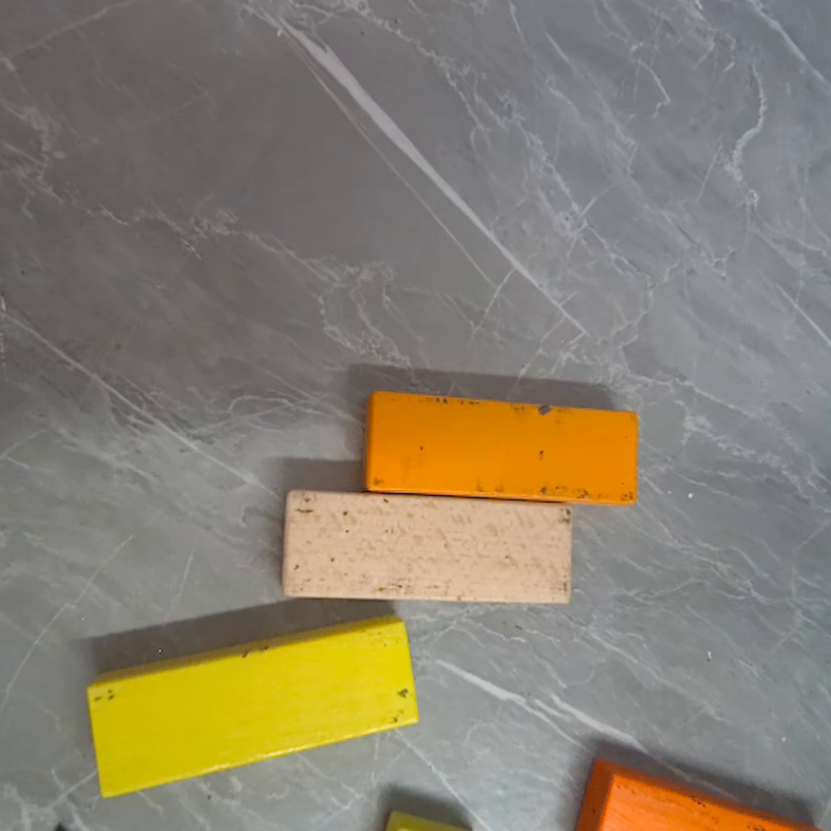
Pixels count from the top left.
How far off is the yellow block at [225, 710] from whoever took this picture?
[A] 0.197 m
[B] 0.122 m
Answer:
[A]
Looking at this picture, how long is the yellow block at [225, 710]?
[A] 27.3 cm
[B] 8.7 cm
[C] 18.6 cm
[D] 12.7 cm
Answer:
[B]
